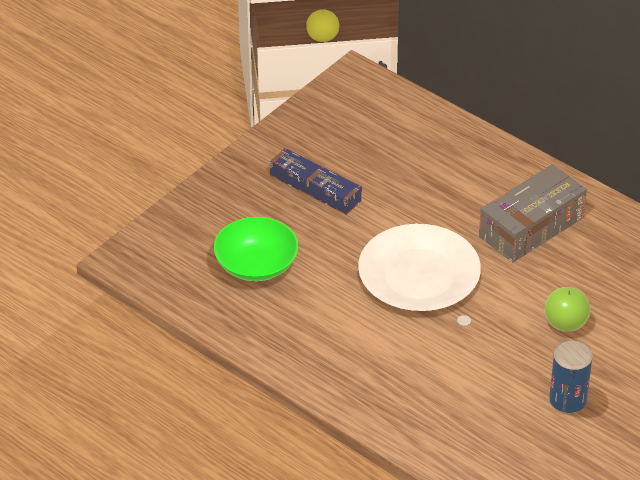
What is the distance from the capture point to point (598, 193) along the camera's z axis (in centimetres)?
435.2

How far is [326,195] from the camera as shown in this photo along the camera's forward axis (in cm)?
431.4

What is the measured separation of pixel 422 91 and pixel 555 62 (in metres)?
0.271

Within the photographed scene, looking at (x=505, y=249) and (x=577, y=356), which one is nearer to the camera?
(x=577, y=356)

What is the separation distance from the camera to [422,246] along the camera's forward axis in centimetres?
424.3

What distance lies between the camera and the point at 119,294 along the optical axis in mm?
4177

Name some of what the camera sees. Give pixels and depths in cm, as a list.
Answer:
- plate [419, 267]: 420.6 cm

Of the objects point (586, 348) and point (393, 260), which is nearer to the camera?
point (586, 348)

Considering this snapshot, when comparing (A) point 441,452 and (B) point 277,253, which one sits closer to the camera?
(A) point 441,452

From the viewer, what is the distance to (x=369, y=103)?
4539mm

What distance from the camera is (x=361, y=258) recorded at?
4198mm

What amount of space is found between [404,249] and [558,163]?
1.273 ft

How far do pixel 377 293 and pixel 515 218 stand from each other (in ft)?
0.971

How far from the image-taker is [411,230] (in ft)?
13.962

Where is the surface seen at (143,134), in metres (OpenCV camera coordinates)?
(-0.444, -0.265, 5.724)

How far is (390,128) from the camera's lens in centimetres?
448.5

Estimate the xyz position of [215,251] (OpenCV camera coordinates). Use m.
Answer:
(-0.192, 0.021, 4.179)

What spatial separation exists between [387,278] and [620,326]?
43.4cm
